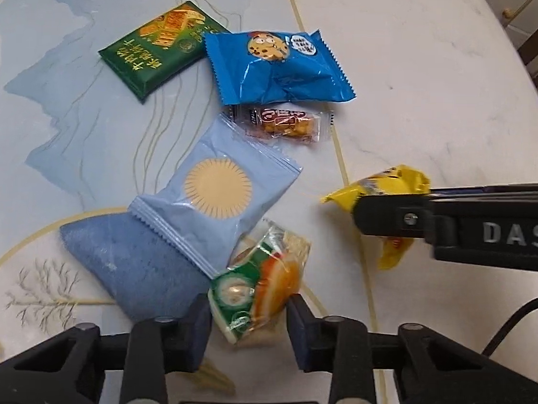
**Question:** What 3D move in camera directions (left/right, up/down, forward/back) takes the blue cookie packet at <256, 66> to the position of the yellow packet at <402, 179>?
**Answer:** right: 7.2 cm, down: 6.8 cm and back: 2.9 cm

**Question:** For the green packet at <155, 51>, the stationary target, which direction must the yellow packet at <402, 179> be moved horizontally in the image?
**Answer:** left

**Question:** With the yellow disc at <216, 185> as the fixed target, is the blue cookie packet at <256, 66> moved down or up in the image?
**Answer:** down

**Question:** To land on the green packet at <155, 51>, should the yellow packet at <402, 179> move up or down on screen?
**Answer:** up

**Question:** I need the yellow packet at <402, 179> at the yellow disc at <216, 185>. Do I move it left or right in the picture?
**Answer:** left

